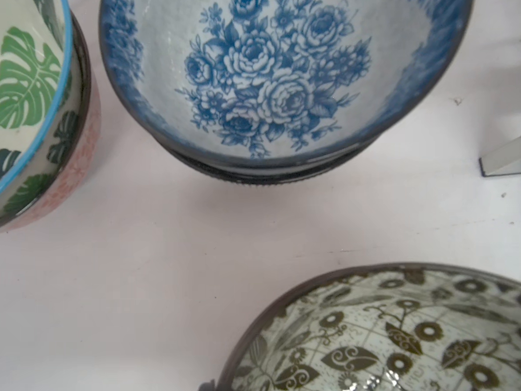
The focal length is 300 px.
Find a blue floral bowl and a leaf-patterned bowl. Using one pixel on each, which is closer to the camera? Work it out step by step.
Blue floral bowl: at (265, 70), depth ~ 14.1 cm
Leaf-patterned bowl: at (422, 384), depth ~ 11.6 cm
Compare the depths: 11.6 < 14.1
Answer: leaf-patterned bowl
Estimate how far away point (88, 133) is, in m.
0.125
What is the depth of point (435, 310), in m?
0.105
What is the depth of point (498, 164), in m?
0.144
